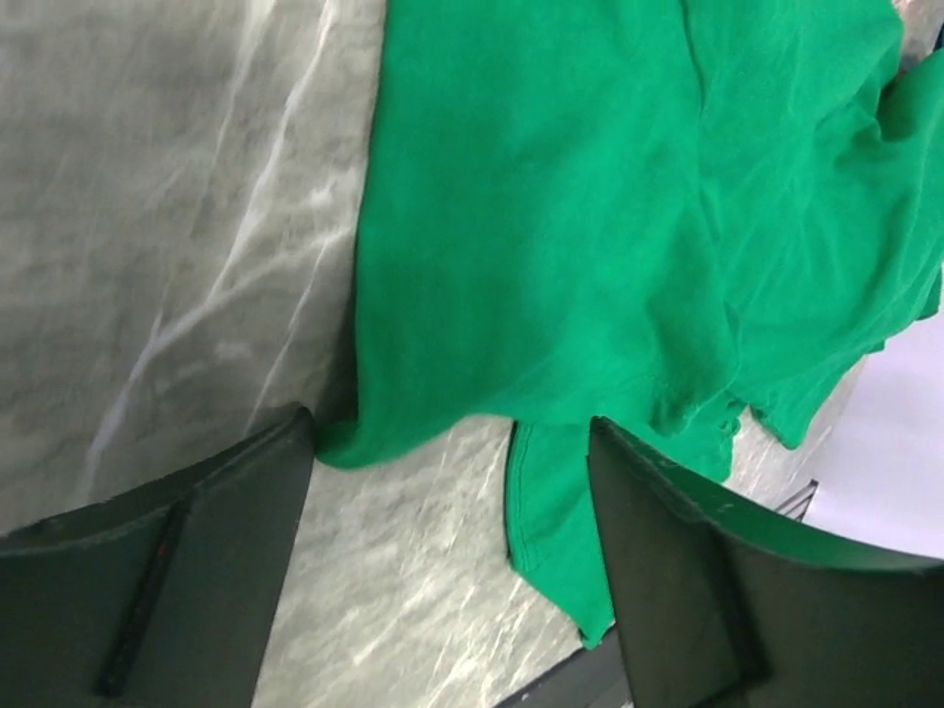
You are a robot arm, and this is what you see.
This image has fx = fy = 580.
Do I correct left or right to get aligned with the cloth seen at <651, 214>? The answer is right.
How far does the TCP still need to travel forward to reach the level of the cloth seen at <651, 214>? Something like 85 mm.
